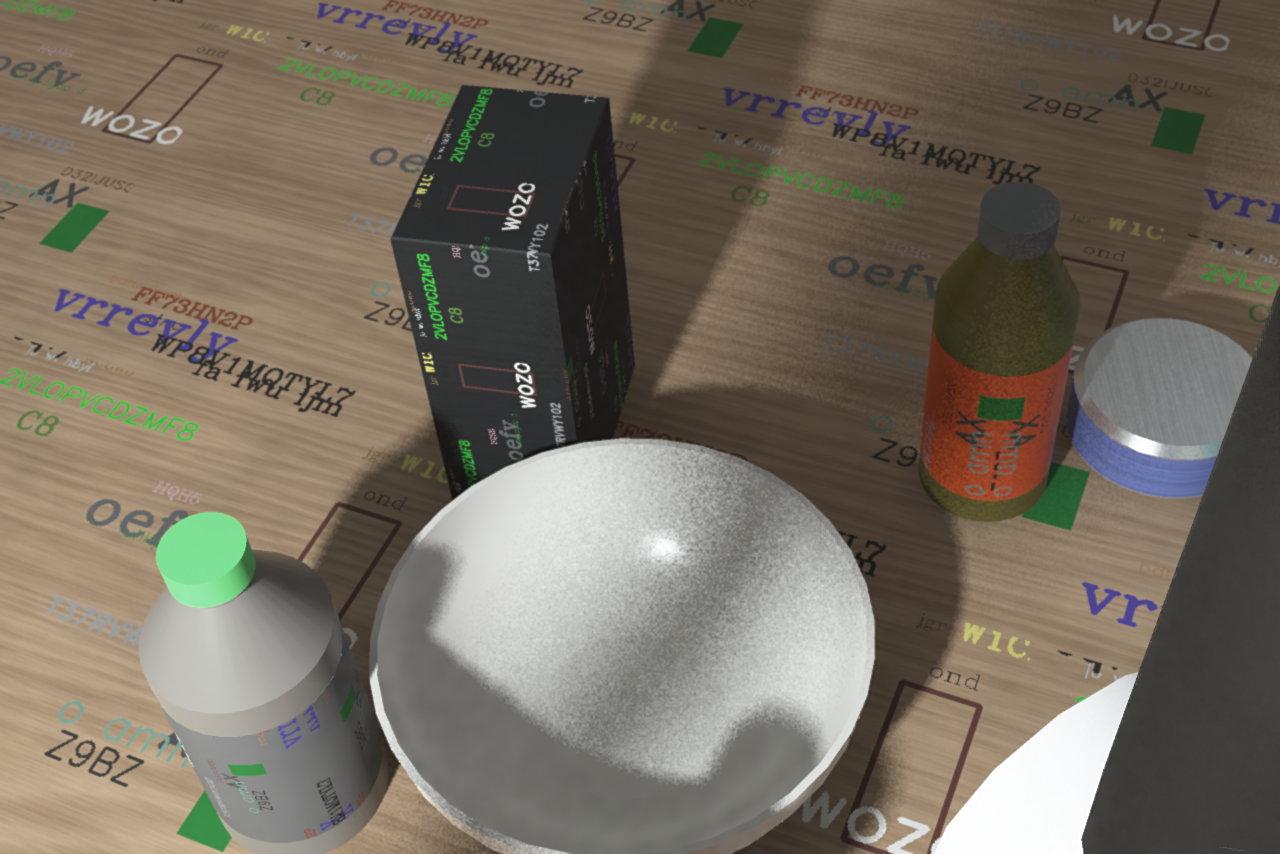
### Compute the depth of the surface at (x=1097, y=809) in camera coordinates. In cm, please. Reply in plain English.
The surface at (x=1097, y=809) sits about 43.3 cm away.

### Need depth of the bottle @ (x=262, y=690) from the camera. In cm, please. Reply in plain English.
Roughly 56.5 cm from the viewpoint.

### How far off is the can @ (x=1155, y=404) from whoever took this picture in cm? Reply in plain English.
Its depth is about 72.6 cm.

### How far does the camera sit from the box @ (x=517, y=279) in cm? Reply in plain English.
Maybe 63.9 cm.

